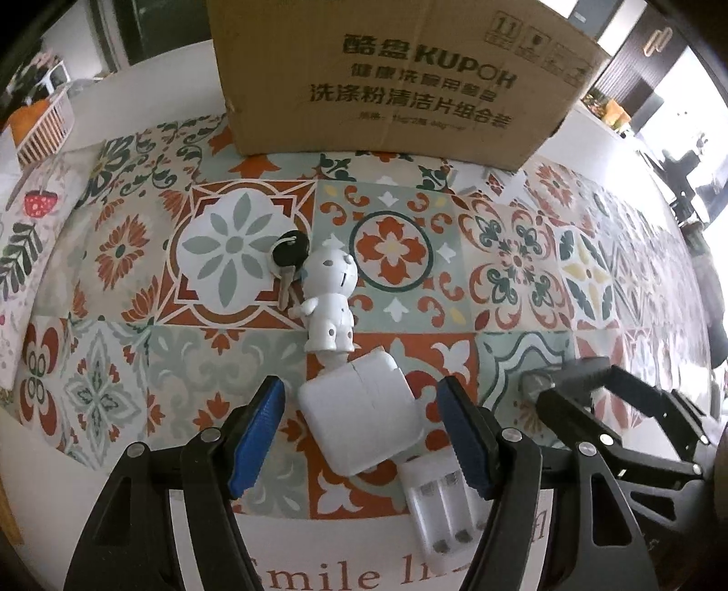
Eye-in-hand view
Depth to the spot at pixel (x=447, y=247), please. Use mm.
About 165 mm
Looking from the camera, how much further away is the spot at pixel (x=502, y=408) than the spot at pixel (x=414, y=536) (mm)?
About 27 mm
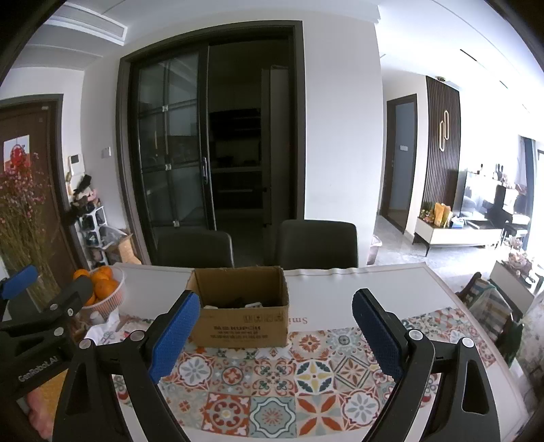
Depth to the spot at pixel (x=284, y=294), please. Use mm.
About 477 mm
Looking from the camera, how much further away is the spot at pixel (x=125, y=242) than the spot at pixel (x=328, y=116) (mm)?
About 304 mm
